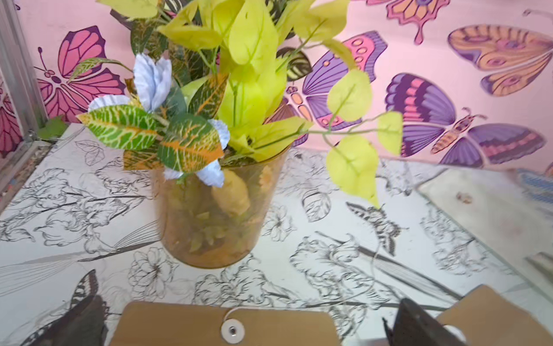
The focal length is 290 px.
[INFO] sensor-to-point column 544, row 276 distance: 45.7 centimetres
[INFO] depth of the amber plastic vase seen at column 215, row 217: 29.0 centimetres
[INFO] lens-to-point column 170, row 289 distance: 33.0 centimetres
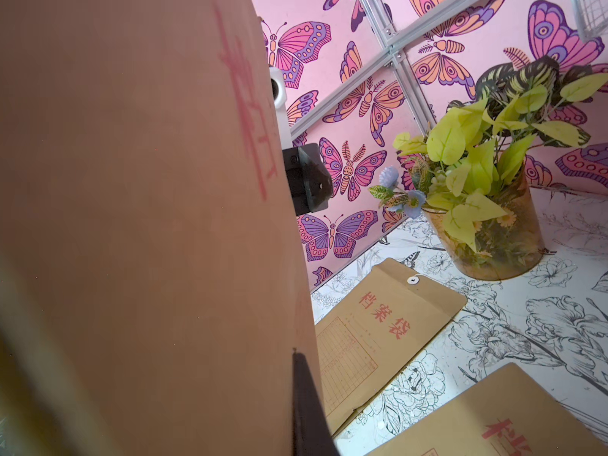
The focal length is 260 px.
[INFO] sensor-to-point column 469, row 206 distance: 33.5 centimetres
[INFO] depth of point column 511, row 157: 40.8 centimetres
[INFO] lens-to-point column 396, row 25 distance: 64.4 centimetres
